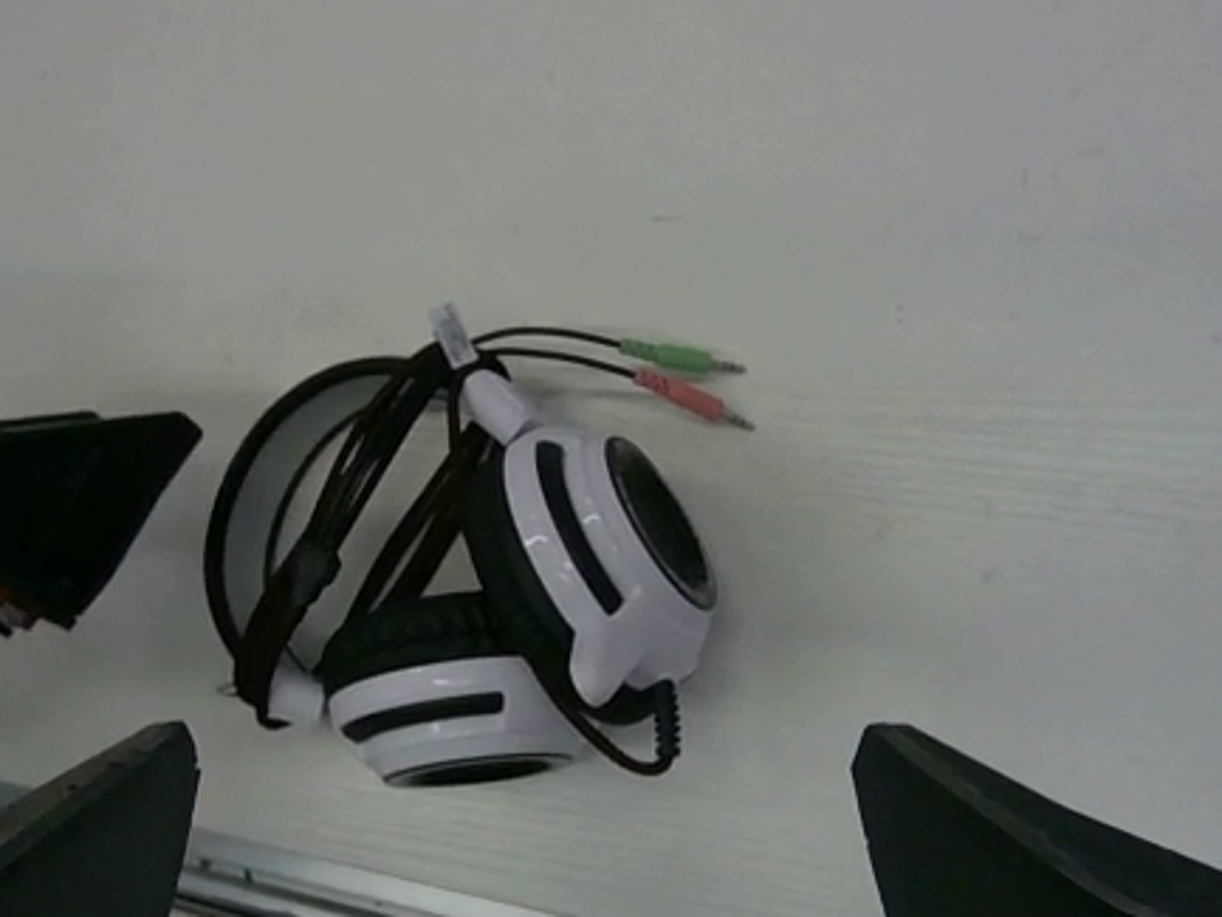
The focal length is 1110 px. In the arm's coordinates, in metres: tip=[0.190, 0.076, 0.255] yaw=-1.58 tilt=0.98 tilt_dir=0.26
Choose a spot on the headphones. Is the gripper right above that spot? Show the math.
Headphones: at (492, 684)
Where the gripper would land: (798, 685)
Offset right in the picture ≈ -0.081 m
Offset up in the picture ≈ 0.003 m
Picture right, in the arm's axes = (cos(yaw), sin(yaw)) = (cos(-1.58), sin(-1.58)) = (-0.009, -1.000)
Picture up, in the arm's axes = (-sin(yaw), cos(yaw)) = (1.000, -0.009)
Move = offset right × picture right + offset up × picture up = -0.081 × (-0.009, -1.000) + 0.003 × (1.000, -0.009) = (0.004, 0.081) m
Target = tip + move = (0.190, 0.076) + (0.004, 0.081) = (0.194, 0.157) m
Distance to move = √(0.004² + 0.081²) = 0.081 m
Lined up (within 0.02 m)? 0.081 ≥ 0.02, so no
